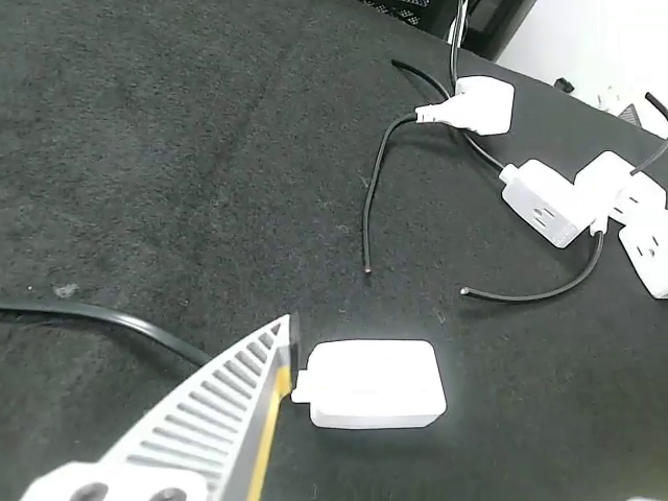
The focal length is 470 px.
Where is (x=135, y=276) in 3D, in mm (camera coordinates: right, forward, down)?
(-76, 193, 13)

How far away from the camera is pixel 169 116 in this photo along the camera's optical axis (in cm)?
24.6

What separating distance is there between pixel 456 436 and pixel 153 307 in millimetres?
134

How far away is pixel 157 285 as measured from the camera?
0.193m

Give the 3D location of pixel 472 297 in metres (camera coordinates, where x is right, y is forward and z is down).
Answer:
(0.076, 0.242, 0.027)

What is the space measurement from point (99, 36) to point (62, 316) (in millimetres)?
168

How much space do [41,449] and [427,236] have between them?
0.632 feet

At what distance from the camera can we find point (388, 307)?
223 mm

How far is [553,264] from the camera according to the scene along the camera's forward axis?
0.898 ft

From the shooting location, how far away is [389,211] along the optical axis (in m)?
0.257

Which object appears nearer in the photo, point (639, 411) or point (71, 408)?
point (71, 408)

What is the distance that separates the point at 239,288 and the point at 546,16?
1.556 metres

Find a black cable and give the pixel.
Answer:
[105,318]

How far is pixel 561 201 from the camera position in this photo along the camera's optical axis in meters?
0.266

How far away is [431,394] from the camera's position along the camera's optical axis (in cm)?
18.6

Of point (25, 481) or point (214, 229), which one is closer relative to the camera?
point (25, 481)

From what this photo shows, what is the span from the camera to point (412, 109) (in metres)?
0.316

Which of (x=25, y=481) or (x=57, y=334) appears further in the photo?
(x=57, y=334)
